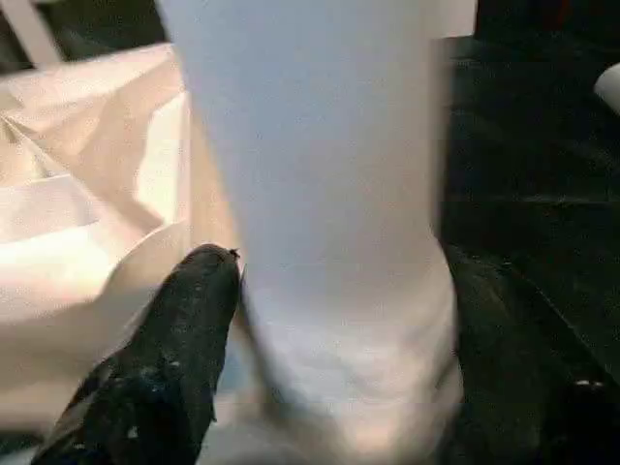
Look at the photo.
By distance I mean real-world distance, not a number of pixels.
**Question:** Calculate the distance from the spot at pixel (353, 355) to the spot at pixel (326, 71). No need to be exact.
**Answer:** 5 cm.

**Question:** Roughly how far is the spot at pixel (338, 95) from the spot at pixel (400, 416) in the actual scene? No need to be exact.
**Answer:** 6 cm.

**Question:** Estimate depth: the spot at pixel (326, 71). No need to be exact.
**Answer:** 5 cm.

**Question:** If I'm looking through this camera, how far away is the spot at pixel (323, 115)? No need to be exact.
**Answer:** 5 cm.

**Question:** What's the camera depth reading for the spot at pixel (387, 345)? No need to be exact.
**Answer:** 7 cm.

